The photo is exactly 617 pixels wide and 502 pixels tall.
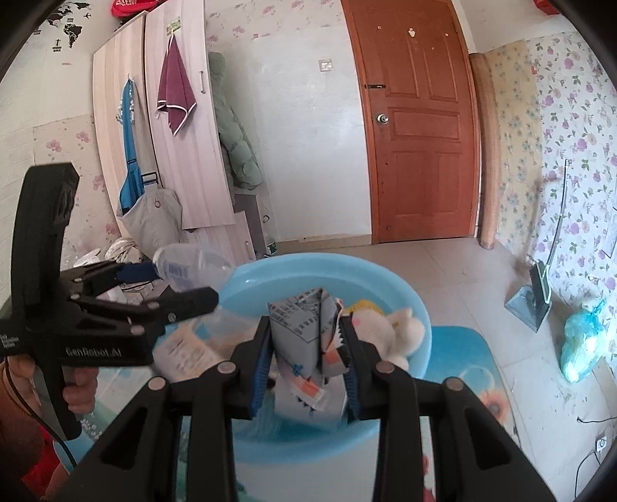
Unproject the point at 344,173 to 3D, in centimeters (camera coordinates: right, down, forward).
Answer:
(25.9, -57.3, 148.0)

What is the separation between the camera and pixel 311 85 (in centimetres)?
119.7

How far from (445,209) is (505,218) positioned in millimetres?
478

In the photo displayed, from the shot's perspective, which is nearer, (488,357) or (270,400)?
(270,400)

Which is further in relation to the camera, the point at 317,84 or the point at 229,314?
the point at 317,84

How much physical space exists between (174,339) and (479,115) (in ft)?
6.421

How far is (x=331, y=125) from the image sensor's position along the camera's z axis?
1.324m

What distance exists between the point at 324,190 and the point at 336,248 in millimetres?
430

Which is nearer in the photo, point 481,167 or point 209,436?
point 209,436

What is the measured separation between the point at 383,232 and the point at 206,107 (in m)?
1.388

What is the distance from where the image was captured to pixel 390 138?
1320mm

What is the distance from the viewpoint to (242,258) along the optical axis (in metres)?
1.152

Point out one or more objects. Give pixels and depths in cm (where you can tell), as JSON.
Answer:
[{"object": "bottle", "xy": [185, 267], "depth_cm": 15.4}, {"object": "blue bag", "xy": [582, 344]}, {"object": "printed landscape cover", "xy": [467, 348], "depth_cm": 23.4}, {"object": "basin", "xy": [411, 302], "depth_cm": 20.0}, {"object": "white plush toy", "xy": [401, 328], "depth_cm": 14.2}]

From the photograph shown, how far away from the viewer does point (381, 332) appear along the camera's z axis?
0.168m

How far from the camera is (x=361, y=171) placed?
4.779ft

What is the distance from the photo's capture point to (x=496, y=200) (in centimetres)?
122.3

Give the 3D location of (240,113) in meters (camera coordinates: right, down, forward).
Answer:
(-0.425, -0.965, 1.295)

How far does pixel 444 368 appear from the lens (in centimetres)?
22.0
